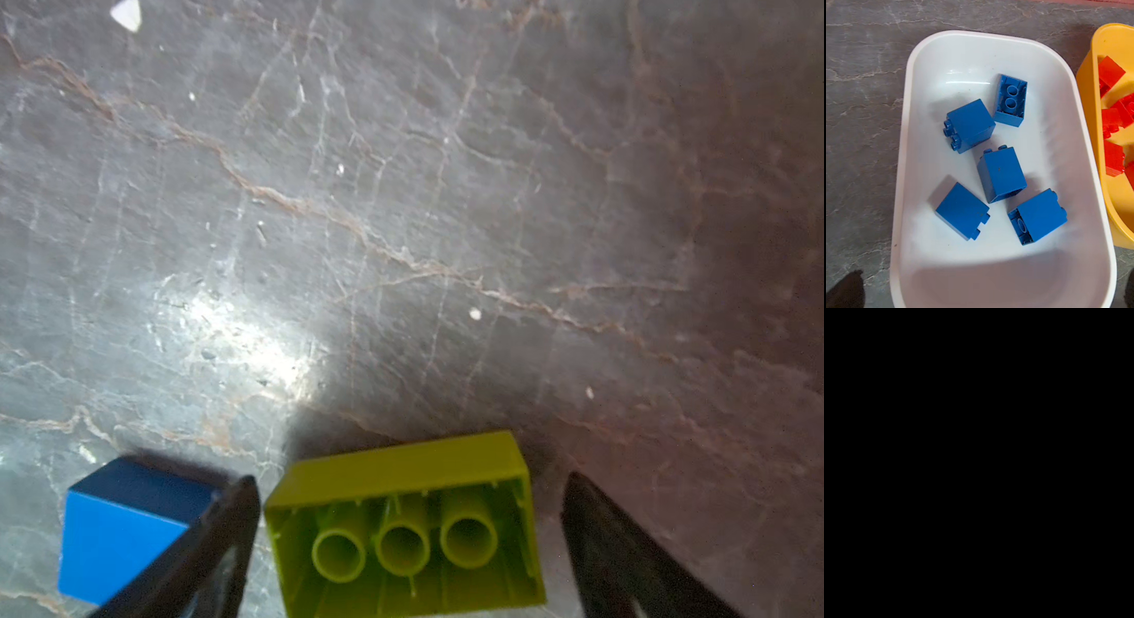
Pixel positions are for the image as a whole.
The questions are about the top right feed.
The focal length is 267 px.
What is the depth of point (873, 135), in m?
0.268
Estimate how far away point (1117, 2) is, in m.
0.487
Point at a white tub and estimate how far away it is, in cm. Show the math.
Location: (1001, 303)
Endpoints: (896, 191), (1103, 203)
Apparent span = √((1103 − 896)² + (203 − 191)²) = 207 px
True span ≈ 16.4 cm
Distance = focal length × true span / apparent span = 267 × 16.4 / 207 = 21.2 cm
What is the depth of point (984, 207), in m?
0.243
